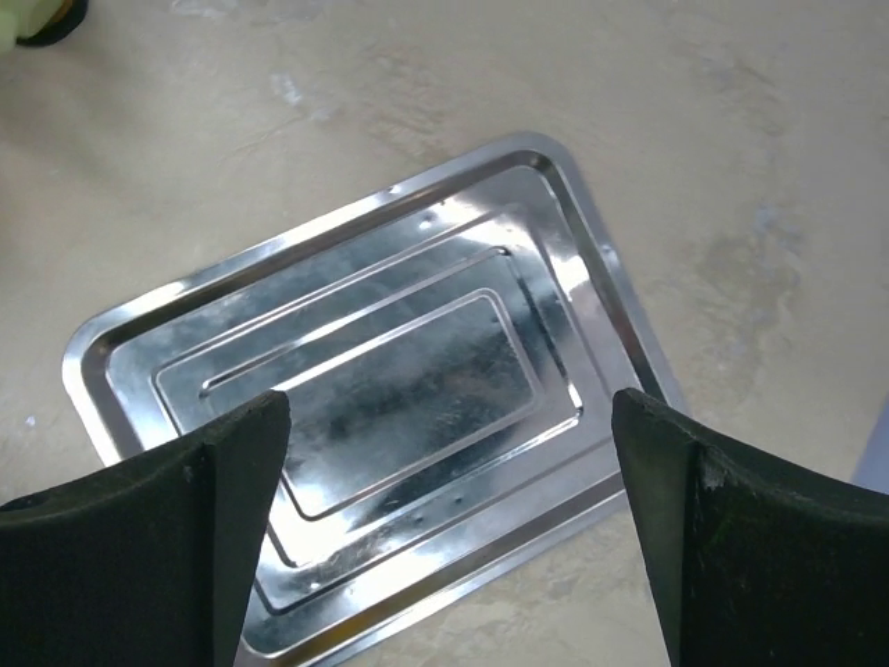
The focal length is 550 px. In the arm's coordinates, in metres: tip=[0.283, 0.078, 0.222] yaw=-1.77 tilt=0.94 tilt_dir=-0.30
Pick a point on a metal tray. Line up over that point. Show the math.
Metal tray: at (449, 327)
Going straight down, the gripper lands at: (411, 378)
Gap right in the image ~ 0.025 m
Gap up in the image ~ 0.034 m
Image right, in the arm's axes = (cos(yaw), sin(yaw)) = (cos(-1.77), sin(-1.77)) = (-0.198, -0.980)
Image up, in the arm's axes = (-sin(yaw), cos(yaw)) = (0.980, -0.198)
Move = gap right * image right + gap up * image up = 0.025 * (-0.198, -0.980) + 0.034 * (0.980, -0.198) = (0.028, -0.031) m
Target = tip + move = (0.283, 0.078) + (0.028, -0.031) = (0.311, 0.047) m
Distance to move = sqrt(0.028**2 + (-0.031)**2) = 0.042 m
Already lined up (within 0.02 m)? 0.042 >= 0.02, so no
